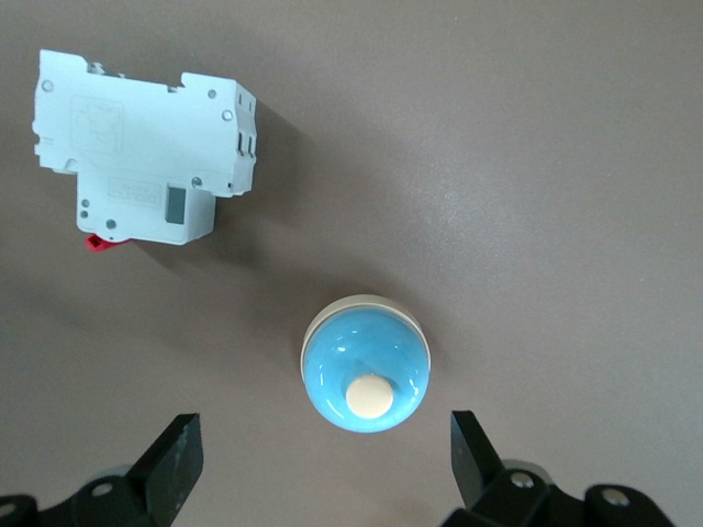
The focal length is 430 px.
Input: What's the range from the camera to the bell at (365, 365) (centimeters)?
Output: 17.9 centimeters
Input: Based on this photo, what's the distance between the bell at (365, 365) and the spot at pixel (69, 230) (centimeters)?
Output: 15.5 centimeters
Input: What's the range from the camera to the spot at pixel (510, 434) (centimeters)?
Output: 22.6 centimeters
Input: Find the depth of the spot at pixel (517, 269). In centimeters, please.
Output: 20.8 centimeters
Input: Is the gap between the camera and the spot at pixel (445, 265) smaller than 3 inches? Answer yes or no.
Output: no
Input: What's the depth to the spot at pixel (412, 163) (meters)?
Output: 0.197 meters
